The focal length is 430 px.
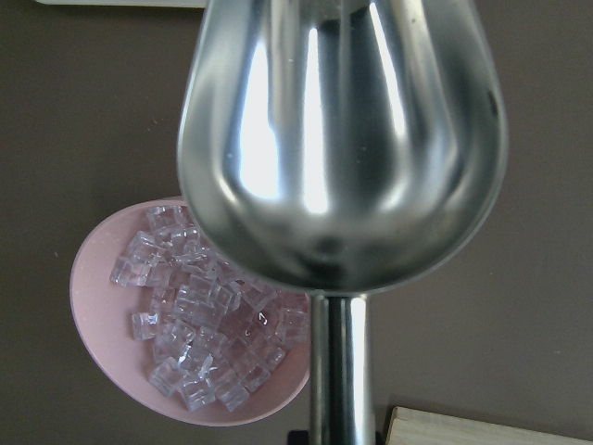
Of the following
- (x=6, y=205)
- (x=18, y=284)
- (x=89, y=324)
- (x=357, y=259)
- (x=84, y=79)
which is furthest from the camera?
(x=18, y=284)

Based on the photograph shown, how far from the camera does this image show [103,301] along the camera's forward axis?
362 mm

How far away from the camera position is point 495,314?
37.9 cm

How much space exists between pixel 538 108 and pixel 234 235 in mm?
288

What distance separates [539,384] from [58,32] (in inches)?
20.85

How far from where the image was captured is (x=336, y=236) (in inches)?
5.12

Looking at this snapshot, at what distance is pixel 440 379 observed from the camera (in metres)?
0.412

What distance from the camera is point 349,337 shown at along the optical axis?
0.112 metres

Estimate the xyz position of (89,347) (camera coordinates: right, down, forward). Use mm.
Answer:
(-170, 103, 350)

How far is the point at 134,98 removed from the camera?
372 millimetres

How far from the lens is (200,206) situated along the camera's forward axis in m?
0.127

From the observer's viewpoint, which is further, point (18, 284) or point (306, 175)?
point (18, 284)

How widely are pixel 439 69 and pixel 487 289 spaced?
28.5 cm

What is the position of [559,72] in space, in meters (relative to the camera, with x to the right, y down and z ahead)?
(0.187, -0.106, 0.306)

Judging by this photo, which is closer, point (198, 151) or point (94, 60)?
point (198, 151)

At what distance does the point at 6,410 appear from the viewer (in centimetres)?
54.9

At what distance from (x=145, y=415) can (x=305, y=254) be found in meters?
0.473

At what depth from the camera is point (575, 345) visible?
0.375 m

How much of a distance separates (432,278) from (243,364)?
182 mm

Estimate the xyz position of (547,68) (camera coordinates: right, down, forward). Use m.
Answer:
(0.179, -0.110, 0.306)

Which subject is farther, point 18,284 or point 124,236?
point 18,284

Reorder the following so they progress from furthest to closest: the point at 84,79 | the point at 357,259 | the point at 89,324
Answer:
1. the point at 84,79
2. the point at 89,324
3. the point at 357,259
